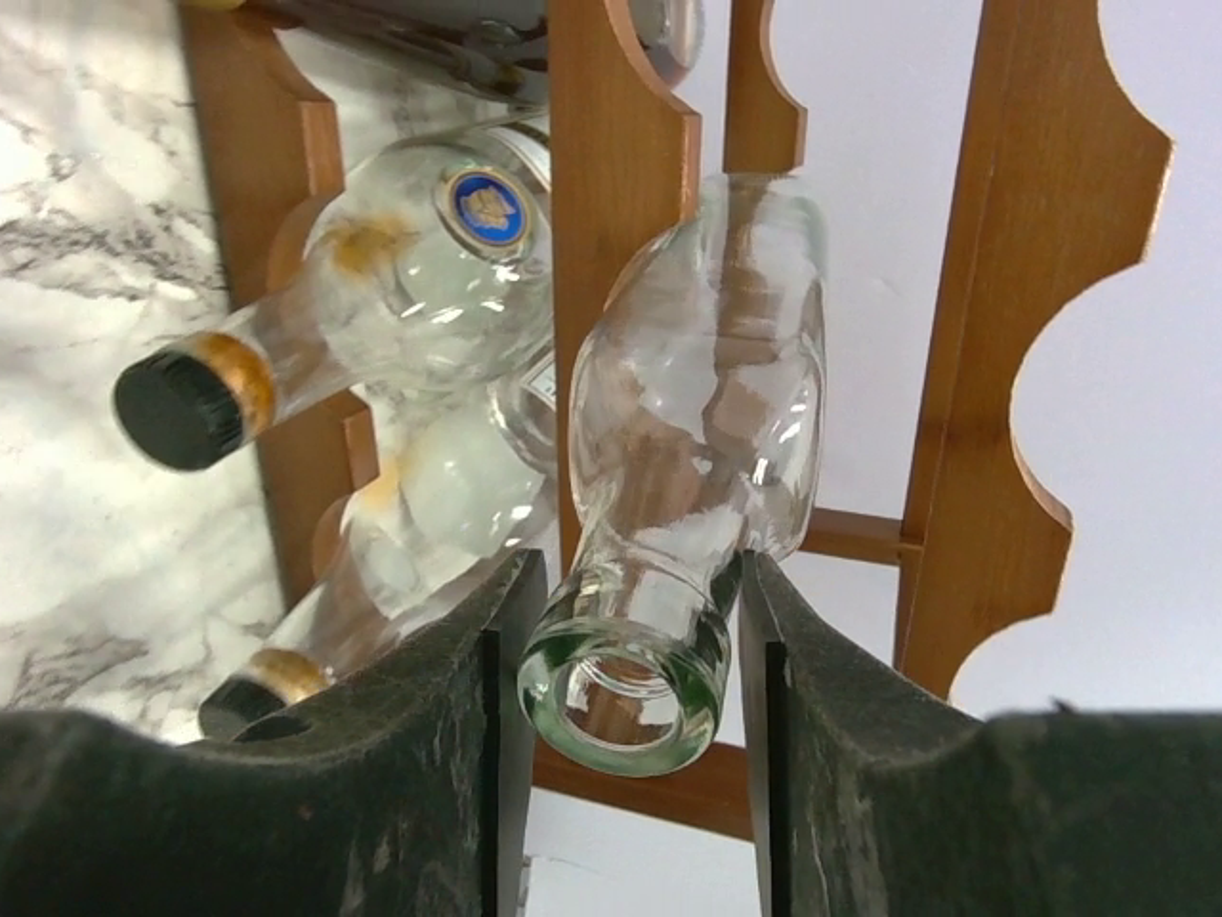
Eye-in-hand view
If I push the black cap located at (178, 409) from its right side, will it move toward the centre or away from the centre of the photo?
away from the centre
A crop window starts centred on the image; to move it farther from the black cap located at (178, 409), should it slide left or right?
right
